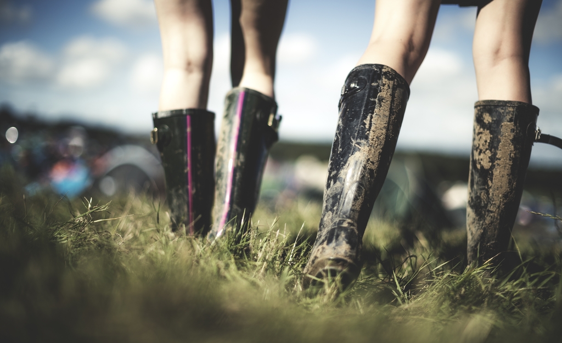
Out of the boot with pink stripe at <241, 156> and the black rubber boot at <357, 168>, which is closer in? Answer in a sentence. Answer: Of the boot with pink stripe at <241, 156> and the black rubber boot at <357, 168>, the camera is closer to the black rubber boot.
Tell me how wide the boot with pink stripe at <241, 156> is. Answer in a sentence. Answer: Side to side, the width of the boot with pink stripe at <241, 156> is about 10.5 centimetres.
How long is the black rubber boot at <357, 168> in reality? Answer in a sentence. Answer: At full length, the black rubber boot at <357, 168> measures close to 34.5 centimetres.
